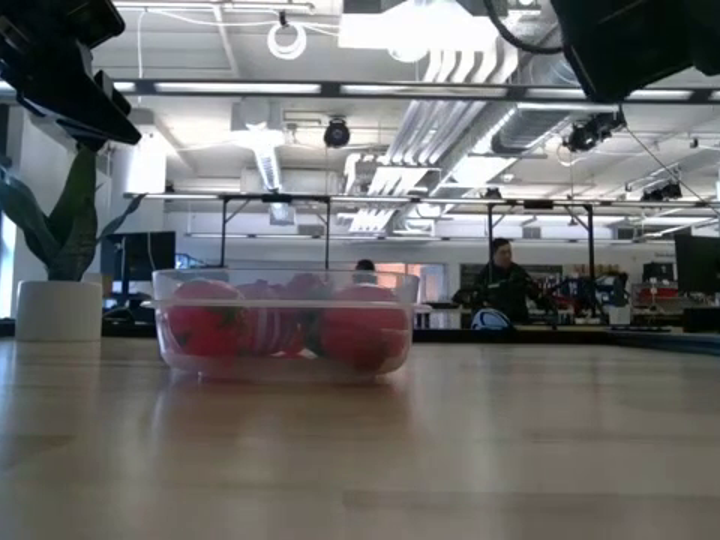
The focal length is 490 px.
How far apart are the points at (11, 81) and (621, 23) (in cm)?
40.0
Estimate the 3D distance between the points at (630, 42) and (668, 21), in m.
0.013
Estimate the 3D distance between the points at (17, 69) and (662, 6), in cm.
39.5
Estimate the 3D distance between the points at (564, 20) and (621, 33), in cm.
2.3
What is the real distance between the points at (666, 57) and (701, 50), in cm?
1.2
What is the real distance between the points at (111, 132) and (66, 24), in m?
0.097
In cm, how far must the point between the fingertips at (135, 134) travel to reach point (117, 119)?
1.7
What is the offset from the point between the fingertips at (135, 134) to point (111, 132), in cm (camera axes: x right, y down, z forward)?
-1.8, 0.0, -0.3
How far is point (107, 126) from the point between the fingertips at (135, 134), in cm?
2.1
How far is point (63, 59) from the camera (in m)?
0.366
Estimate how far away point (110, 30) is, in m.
0.424
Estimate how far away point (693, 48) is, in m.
0.199
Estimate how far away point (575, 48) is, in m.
0.200
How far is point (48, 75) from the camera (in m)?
0.364
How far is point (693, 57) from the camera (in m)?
0.202
